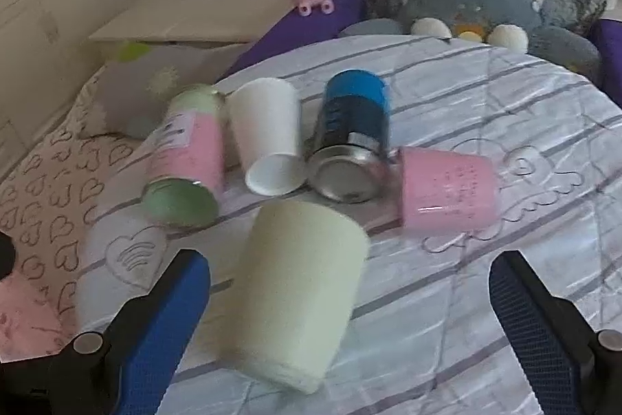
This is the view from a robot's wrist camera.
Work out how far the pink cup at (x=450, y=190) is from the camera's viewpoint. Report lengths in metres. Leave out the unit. 0.279
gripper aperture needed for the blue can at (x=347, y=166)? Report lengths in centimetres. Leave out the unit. 5.7
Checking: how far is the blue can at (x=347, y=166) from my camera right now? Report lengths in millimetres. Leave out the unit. 318
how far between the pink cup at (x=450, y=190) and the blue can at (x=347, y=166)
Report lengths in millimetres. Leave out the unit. 81
